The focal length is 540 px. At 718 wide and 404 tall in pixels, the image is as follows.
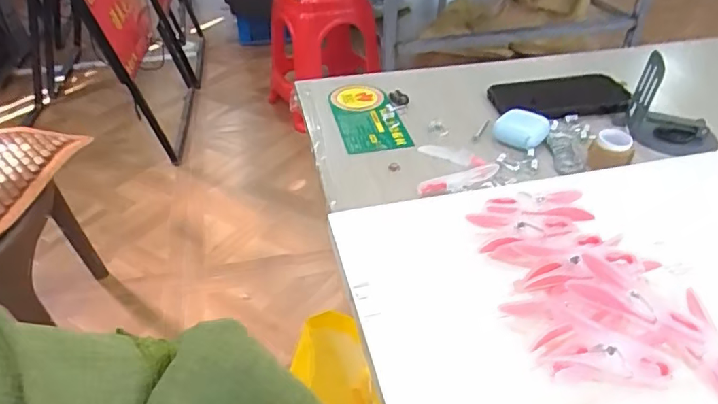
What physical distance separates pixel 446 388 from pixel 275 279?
1.174 metres

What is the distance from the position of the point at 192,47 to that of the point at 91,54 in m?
0.424

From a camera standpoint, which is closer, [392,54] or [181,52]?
[392,54]

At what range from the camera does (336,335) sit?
0.912 m

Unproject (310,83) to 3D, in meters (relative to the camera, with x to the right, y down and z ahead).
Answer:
(-0.060, -0.145, 0.667)

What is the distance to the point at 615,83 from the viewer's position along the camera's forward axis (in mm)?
619

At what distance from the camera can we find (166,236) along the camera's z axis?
5.054ft

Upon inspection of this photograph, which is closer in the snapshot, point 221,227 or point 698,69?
point 698,69

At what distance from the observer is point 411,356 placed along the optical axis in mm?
326

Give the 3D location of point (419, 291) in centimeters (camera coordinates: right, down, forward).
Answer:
(4.0, 5.9, 35.8)

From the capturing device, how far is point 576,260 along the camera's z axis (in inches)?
13.69

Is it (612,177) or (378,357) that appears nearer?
(378,357)

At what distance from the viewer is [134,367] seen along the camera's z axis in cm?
21.6

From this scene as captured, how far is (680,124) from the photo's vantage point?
542 millimetres

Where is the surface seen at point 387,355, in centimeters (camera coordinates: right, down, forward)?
(1.7, 9.2, 32.7)

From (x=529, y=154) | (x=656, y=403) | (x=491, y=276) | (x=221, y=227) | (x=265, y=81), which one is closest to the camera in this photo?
(x=656, y=403)

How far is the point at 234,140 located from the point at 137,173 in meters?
0.330

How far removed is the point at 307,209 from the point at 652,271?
1249 millimetres

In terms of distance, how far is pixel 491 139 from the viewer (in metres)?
0.548

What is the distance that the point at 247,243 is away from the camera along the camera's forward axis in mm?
1470

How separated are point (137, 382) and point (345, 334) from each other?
28.26 inches

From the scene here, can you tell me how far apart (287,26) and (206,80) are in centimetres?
52.3

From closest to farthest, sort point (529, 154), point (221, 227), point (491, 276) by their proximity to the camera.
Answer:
point (491, 276), point (529, 154), point (221, 227)
